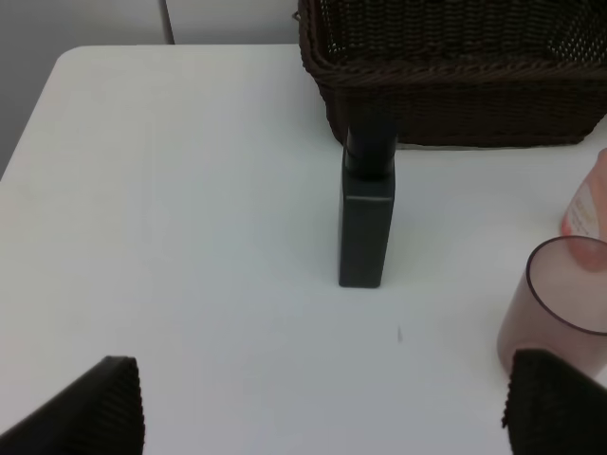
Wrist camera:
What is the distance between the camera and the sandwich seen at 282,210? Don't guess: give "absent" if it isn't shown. absent
